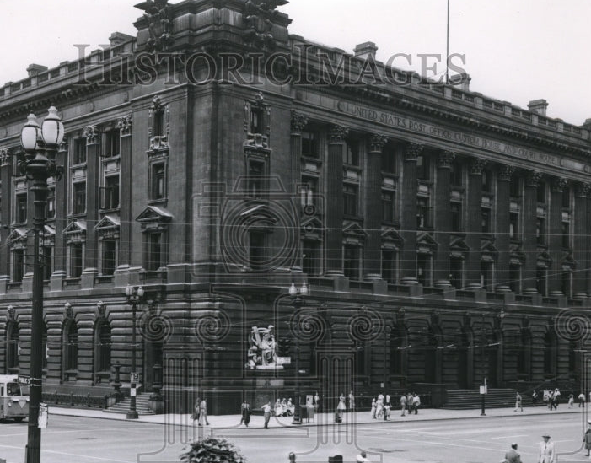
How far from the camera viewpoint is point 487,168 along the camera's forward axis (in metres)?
72.9

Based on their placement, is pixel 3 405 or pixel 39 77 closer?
pixel 3 405

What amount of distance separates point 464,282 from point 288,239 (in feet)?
62.8

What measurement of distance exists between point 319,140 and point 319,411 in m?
17.9

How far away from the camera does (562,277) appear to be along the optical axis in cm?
7905

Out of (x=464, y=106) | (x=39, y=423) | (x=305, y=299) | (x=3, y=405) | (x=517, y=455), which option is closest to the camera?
(x=39, y=423)

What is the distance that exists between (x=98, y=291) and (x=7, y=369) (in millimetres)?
13104

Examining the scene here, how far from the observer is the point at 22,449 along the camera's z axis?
34.8 metres

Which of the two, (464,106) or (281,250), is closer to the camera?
(281,250)

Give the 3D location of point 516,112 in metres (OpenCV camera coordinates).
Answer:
(17.89, -9.64, 74.91)

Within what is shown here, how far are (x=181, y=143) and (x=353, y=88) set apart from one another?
540 inches

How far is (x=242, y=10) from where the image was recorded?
5340 cm

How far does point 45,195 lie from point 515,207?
61.8 m

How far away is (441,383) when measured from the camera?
219ft

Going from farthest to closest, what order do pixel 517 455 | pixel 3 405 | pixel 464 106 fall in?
pixel 464 106 > pixel 3 405 > pixel 517 455

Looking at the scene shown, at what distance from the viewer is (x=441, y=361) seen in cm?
6695

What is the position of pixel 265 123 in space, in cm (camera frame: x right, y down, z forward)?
(-184, -654, 5534)

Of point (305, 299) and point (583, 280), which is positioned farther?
point (583, 280)

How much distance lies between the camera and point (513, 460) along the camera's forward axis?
23.2 m

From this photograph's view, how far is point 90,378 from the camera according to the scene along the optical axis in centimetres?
5885

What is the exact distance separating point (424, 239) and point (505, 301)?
34.7 ft

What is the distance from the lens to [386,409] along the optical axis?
54544 mm

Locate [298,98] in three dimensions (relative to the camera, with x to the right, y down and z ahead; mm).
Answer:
(154, -8382, 57591)
